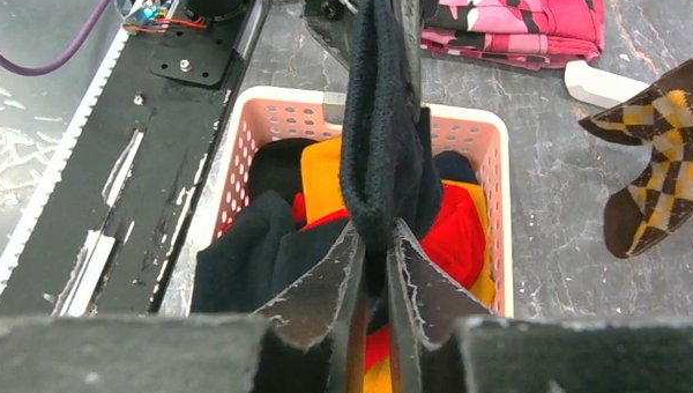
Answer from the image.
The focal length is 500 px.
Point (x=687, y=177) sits 303 mm from the camera.
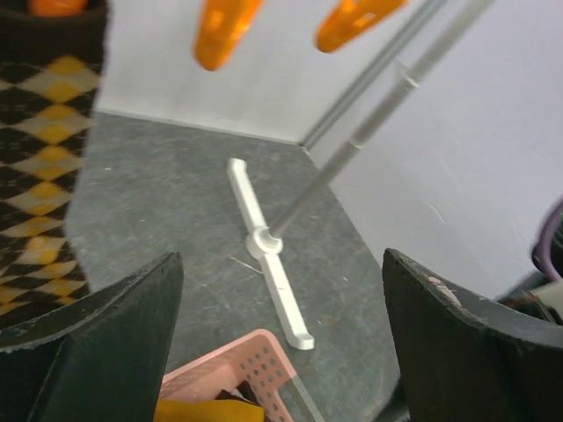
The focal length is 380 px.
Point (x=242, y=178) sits 709 mm from the camera.
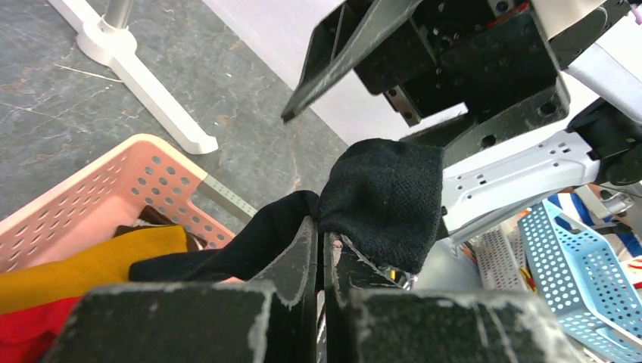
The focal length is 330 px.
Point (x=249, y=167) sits 473 mm from the camera.
